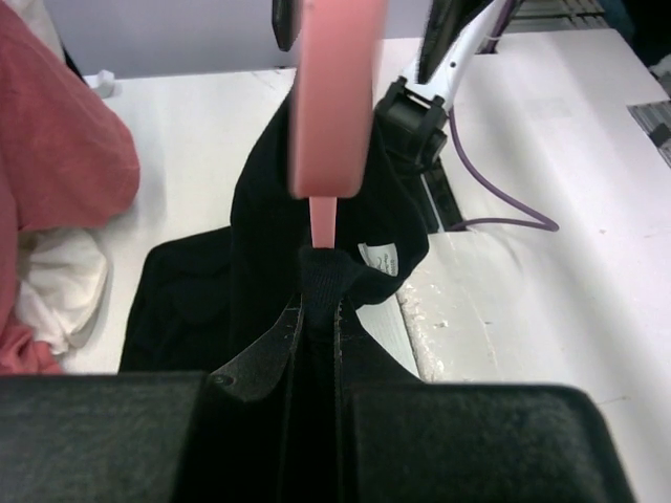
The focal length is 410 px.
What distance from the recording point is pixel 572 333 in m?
0.500

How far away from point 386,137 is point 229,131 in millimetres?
267

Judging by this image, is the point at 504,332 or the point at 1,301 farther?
the point at 504,332

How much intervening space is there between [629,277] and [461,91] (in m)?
0.386

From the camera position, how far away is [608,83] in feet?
2.448

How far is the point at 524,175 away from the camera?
61.6cm

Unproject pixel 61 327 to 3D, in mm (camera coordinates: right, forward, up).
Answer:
(-289, 415, -75)

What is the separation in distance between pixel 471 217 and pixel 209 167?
1.225 ft

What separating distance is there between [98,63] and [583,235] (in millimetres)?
774

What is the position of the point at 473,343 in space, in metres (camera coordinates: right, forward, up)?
(0.154, 0.480, -0.104)

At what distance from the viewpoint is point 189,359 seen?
0.431 metres

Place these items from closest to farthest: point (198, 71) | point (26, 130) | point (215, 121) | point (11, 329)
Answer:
point (26, 130)
point (11, 329)
point (215, 121)
point (198, 71)

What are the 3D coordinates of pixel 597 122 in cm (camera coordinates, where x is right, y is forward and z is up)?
(43.6, 69.2, 22.7)

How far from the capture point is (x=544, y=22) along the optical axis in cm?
82.6

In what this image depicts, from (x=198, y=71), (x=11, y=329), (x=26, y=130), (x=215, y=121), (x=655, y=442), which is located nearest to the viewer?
(x=26, y=130)

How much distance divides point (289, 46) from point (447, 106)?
324mm

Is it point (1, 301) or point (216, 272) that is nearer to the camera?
point (1, 301)

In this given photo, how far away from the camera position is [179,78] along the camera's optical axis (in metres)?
0.646

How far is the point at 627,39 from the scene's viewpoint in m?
0.832

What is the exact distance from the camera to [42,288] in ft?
1.448

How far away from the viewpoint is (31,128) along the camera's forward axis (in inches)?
13.98

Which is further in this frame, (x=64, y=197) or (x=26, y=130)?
(x=64, y=197)

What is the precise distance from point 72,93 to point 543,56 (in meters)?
0.775
